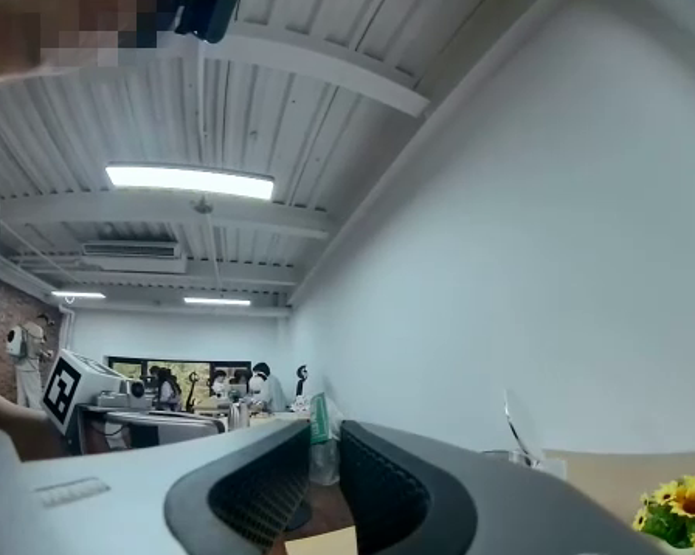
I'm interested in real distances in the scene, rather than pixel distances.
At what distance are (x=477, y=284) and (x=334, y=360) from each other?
5.804 ft

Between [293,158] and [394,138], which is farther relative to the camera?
[293,158]

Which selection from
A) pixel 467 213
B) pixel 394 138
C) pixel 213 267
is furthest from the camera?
pixel 213 267

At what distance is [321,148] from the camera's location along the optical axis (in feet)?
5.87

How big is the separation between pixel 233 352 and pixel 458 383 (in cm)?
391.0

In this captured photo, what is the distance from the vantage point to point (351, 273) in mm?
2240

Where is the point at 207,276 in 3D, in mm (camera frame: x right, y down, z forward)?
(-2093, -54, 3158)

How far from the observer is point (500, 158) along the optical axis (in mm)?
966

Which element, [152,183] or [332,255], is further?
[332,255]

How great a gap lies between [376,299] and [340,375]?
0.96 m

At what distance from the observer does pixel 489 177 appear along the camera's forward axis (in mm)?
1026

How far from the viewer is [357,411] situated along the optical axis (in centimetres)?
189.4

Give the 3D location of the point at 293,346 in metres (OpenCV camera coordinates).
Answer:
(-0.937, 1.208, 3.909)

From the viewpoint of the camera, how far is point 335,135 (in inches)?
66.81

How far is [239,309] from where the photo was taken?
387.9 cm

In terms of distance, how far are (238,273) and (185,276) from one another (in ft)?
2.70

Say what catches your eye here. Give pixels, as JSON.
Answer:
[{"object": "raised lid", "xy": [514, 436]}]

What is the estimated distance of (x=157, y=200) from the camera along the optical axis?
1.79 m
